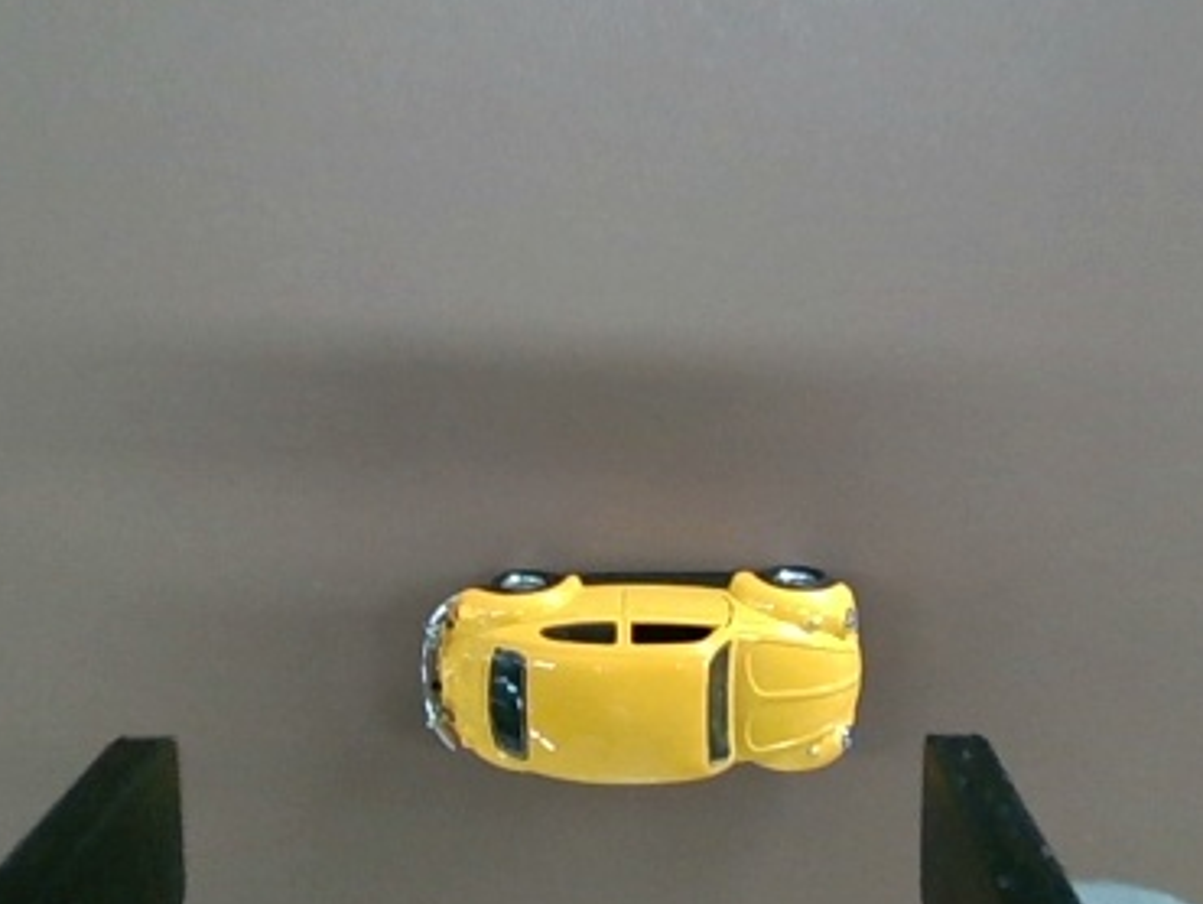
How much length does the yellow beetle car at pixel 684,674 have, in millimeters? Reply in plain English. End to end, the yellow beetle car at pixel 684,674 spans about 109 mm.
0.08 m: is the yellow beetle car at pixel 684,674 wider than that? No
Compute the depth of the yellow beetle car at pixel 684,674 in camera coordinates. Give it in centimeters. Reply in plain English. From the lens, the yellow beetle car at pixel 684,674 is about 29.2 cm away.
